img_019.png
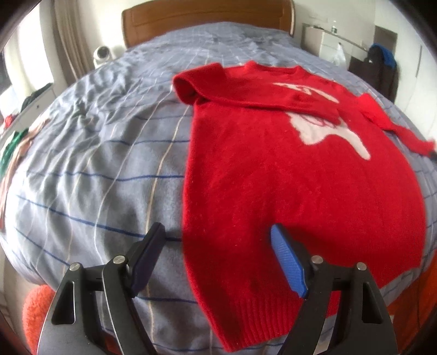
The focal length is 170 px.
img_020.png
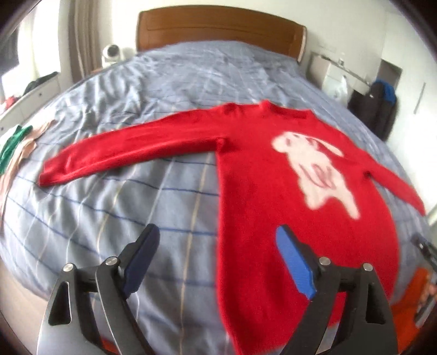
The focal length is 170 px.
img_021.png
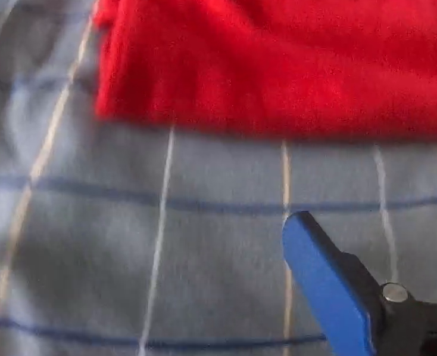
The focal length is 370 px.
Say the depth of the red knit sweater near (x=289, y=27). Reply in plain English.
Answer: The red knit sweater near (x=289, y=27) appears at a camera distance of 18.2 cm.
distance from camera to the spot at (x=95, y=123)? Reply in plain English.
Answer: Relative to the camera, the spot at (x=95, y=123) sits at a depth of 14.0 cm.
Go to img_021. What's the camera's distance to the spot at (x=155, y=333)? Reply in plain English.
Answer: Looking through the camera, the spot at (x=155, y=333) is about 11.2 cm away.
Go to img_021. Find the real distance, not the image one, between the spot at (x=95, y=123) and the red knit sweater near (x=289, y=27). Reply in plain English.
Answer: The 3D distance between the spot at (x=95, y=123) and the red knit sweater near (x=289, y=27) comes to 11.3 cm.
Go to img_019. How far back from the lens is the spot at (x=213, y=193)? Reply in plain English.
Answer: From the look of it, the spot at (x=213, y=193) is 12.5 cm from the camera.
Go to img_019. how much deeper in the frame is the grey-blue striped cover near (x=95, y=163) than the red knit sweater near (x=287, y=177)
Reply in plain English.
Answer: The front-to-back separation from the red knit sweater near (x=287, y=177) back to the grey-blue striped cover near (x=95, y=163) is 2.2 cm.
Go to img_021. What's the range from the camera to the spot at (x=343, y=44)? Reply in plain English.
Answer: The distance from the camera to the spot at (x=343, y=44) comes out to 18.3 cm.
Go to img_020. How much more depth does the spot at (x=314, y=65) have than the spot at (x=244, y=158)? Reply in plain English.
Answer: The extra depth of the spot at (x=314, y=65) over the spot at (x=244, y=158) is 106.7 cm.
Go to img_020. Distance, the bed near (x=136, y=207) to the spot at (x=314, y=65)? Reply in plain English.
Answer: The Euclidean distance from the bed near (x=136, y=207) to the spot at (x=314, y=65) measures 209.0 cm.
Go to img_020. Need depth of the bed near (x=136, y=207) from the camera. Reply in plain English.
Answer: The depth at the bed near (x=136, y=207) is 17.2 cm.
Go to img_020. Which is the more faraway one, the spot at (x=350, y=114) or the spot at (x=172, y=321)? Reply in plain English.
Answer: Comparing the spot at (x=172, y=321) and the spot at (x=350, y=114), the more distant object is the spot at (x=350, y=114).
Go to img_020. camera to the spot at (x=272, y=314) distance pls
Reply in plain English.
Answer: Relative to the camera, the spot at (x=272, y=314) sits at a depth of 11.9 cm.
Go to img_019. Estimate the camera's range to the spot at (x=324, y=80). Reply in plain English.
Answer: The distance from the camera to the spot at (x=324, y=80) comes out to 30.3 cm.
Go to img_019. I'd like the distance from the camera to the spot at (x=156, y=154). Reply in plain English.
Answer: The camera is separated from the spot at (x=156, y=154) by 15.8 cm.
